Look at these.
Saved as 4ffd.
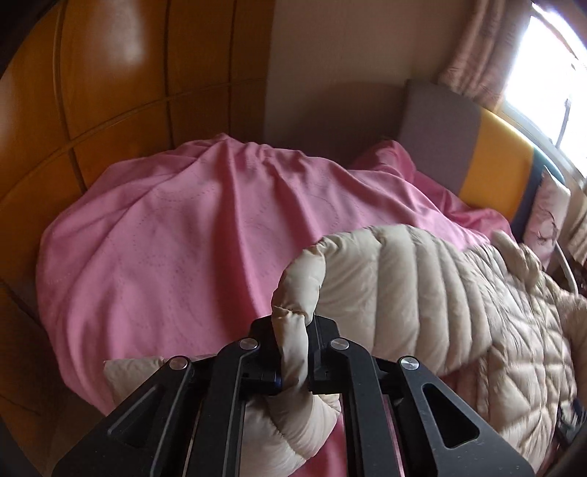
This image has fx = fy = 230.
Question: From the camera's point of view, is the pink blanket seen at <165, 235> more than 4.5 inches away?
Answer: yes

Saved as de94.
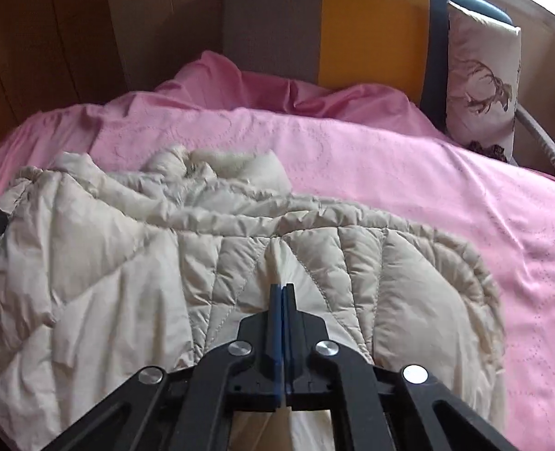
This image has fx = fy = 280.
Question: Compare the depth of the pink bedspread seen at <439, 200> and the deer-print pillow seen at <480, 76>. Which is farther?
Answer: the deer-print pillow

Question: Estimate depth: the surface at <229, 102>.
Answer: roughly 35.5 inches

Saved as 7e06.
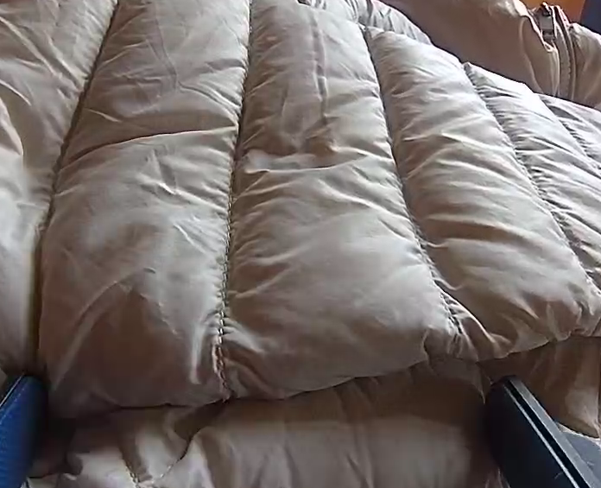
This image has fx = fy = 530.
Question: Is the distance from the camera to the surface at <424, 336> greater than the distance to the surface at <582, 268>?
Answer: no

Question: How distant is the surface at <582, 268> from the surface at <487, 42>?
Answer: roughly 7.1 inches

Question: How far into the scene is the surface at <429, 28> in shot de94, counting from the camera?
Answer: roughly 27.6 inches

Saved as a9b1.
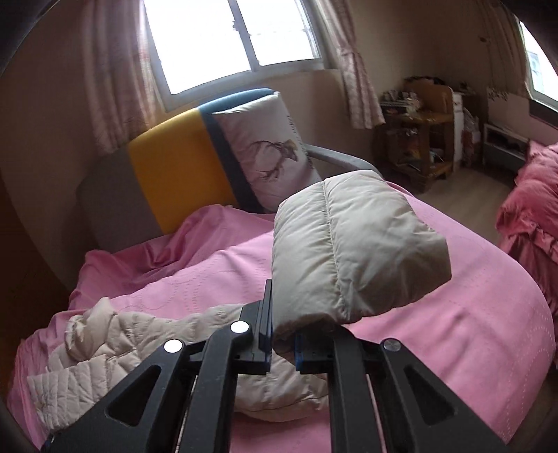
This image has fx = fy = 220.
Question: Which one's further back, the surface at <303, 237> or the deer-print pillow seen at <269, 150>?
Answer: the deer-print pillow seen at <269, 150>

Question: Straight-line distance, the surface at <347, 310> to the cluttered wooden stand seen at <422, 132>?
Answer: roughly 65.7 inches

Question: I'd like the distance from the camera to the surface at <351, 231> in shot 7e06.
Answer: roughly 4.4 inches

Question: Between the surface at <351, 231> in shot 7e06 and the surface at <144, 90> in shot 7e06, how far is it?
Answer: roughly 2.4 inches

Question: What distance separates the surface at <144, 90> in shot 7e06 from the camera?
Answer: roughly 4.9 inches

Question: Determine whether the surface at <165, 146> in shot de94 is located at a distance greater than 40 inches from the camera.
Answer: no

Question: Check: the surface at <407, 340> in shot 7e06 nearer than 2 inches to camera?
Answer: no

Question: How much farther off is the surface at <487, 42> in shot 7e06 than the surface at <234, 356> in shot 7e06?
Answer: roughly 6.5 inches

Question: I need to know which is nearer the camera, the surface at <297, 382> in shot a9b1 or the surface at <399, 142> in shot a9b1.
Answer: the surface at <297, 382> in shot a9b1

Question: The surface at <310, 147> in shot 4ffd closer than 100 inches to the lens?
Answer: yes

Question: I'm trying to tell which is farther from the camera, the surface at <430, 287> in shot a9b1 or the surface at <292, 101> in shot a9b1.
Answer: the surface at <292, 101> in shot a9b1

